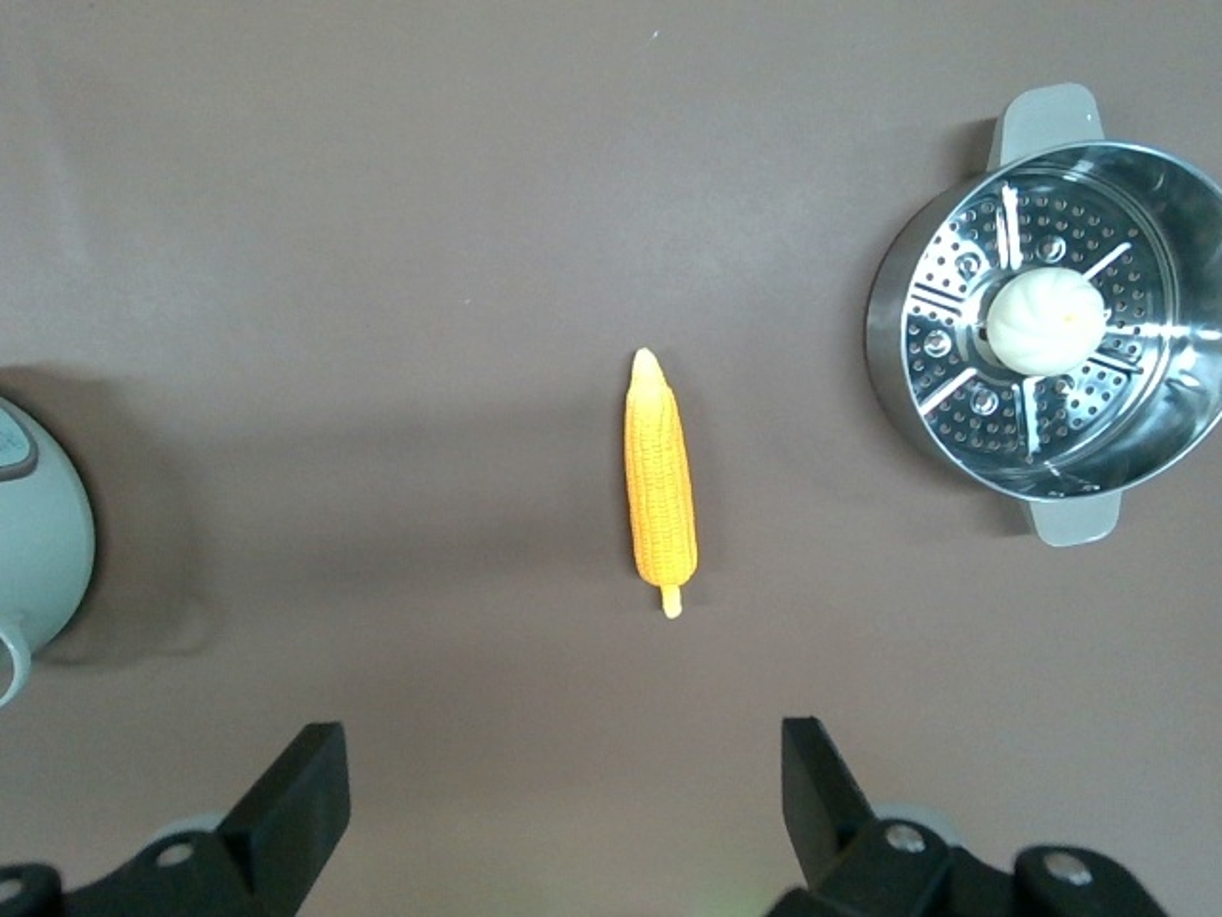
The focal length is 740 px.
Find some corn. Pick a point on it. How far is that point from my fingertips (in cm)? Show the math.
Where the fingertips would meet: pixel (566, 730), depth ≈ 16.4 cm
Corn: pixel (655, 453), depth ≈ 55.2 cm
Ahead = object depth − fingertip depth = 55.2 − 16.4 = 38.8 cm
Right of the fingertips ≈ 4.1 cm
Down from the fingertips ≈ -6.6 cm
Total distance = √(ahead² + right² + down²) = √(38.8² + 4.1² + (-6.6)²) = 39.6 cm
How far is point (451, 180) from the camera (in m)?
0.549
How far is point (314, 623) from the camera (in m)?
0.621
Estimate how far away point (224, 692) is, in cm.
63.5
